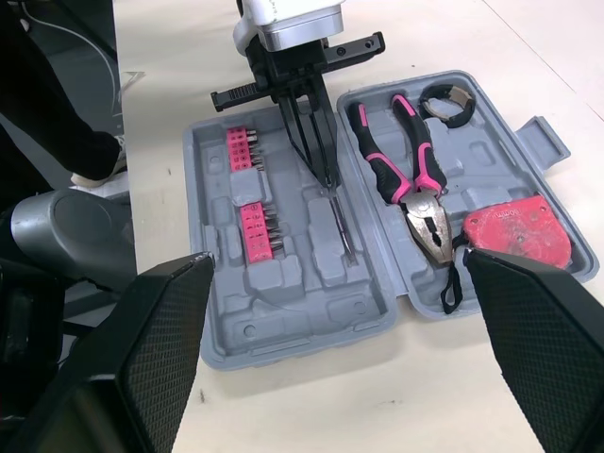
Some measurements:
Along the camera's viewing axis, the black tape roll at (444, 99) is 318 millimetres out.
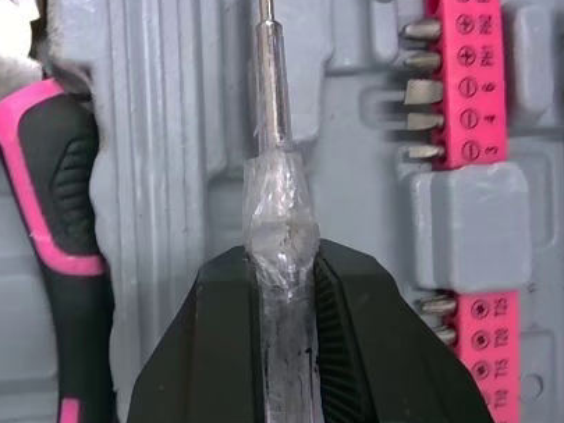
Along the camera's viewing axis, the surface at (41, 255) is 115 millimetres out.
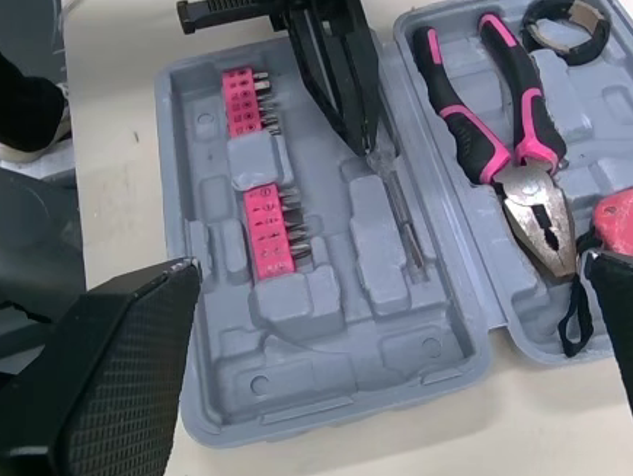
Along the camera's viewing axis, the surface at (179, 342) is 92 millimetres out.
